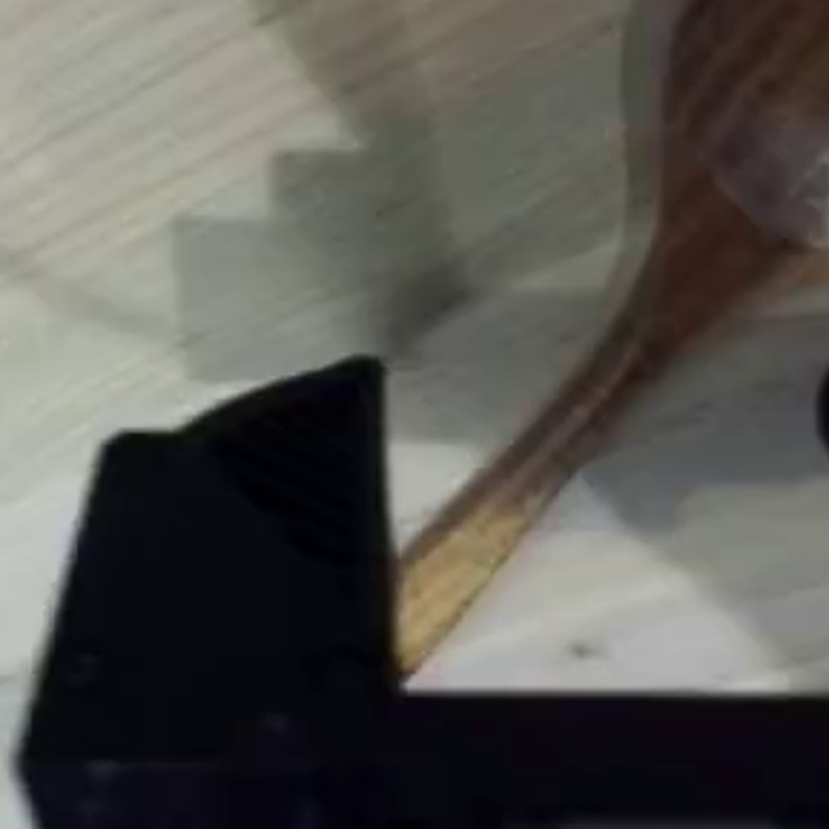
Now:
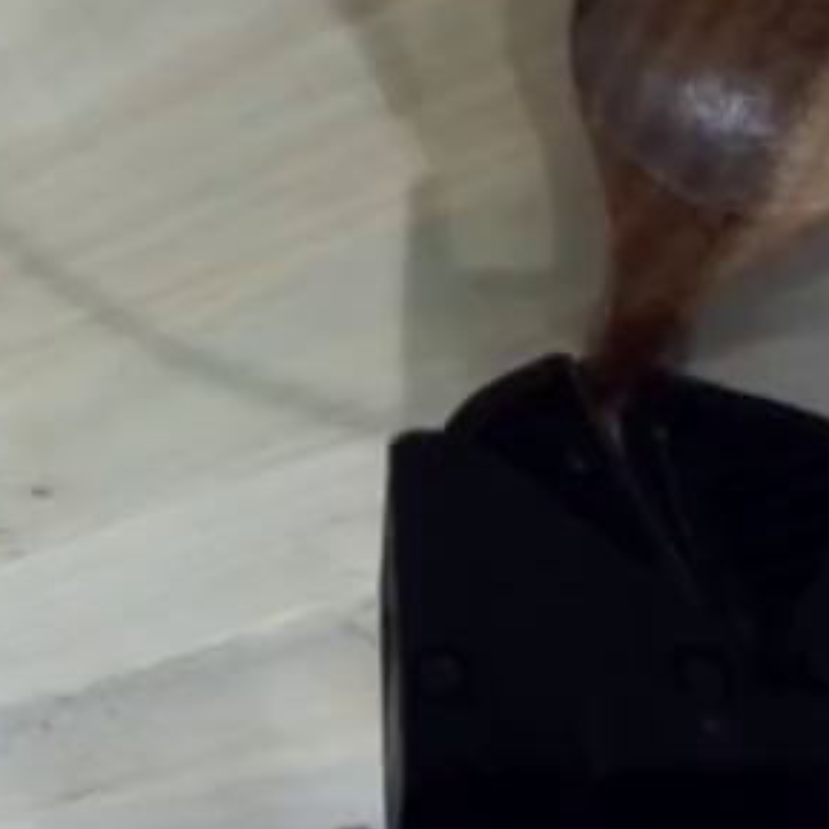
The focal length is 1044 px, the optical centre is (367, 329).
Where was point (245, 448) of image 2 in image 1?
[149, 408]
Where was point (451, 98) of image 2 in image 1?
out of view
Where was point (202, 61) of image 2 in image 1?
out of view
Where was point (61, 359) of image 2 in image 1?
out of view
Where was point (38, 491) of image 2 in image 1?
out of view
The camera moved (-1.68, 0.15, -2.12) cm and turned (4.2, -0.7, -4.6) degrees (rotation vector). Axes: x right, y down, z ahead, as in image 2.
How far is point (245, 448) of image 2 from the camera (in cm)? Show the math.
Same point in image 1: (149, 408)
Lens distortion: small
With the camera's turn undone = (149, 408) rotated by (-4.2, 0.7, 4.6) degrees = (152, 468)
Disparity in x = 152 - 245 = -93 px
Pixels from centre = 152 - 367 = -215 px
Depth = (focal length · move right - pixels from centre · move ahead) / disparity = (1044 · (-1.68) - (-215) · (-2.12)) / (-93) = (-1753.92 - 455.8) / (-93) = -2209.72 / (-93) = 23.8 cm
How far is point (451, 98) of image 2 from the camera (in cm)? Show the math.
Same point in image 1: out of view, so can't triangulate
Depth ≈ 19.2 cm
